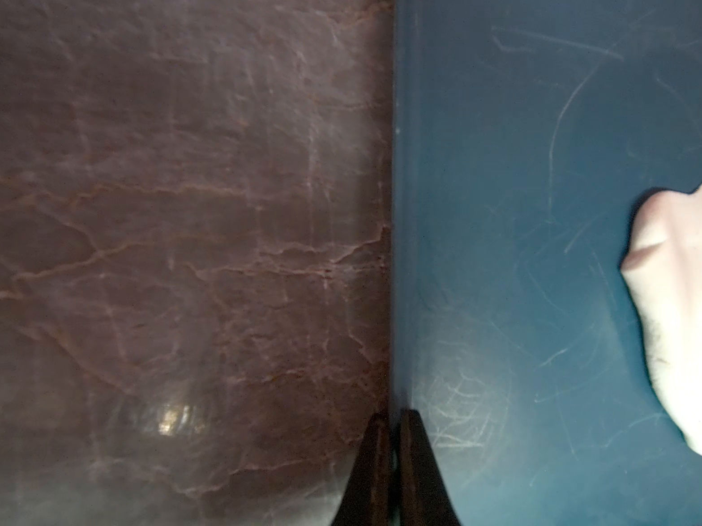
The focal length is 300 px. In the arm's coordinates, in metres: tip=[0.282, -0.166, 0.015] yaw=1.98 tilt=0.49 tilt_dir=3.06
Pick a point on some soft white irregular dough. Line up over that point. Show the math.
Soft white irregular dough: pixel (665, 315)
Spot straight below the gripper: (393, 421)
Error right in the picture ≈ 0.097 m
Error up in the picture ≈ 0.030 m
Picture right, in the arm's axes = (cos(yaw), sin(yaw)) = (cos(1.98), sin(1.98)) = (-0.398, 0.917)
Picture up, in the arm's axes = (-sin(yaw), cos(yaw)) = (-0.917, -0.398)
Move = error right × picture right + error up × picture up = 0.097 × (-0.398, 0.917) + 0.030 × (-0.917, -0.398) = (-0.066, 0.077) m
Target = tip + move = (0.282, -0.166) + (-0.066, 0.077) = (0.216, -0.089) m
Distance to move = √((-0.066)² + 0.077²) = 0.101 m
Already lined up (within 0.02 m)? 0.101 ≥ 0.02, so no
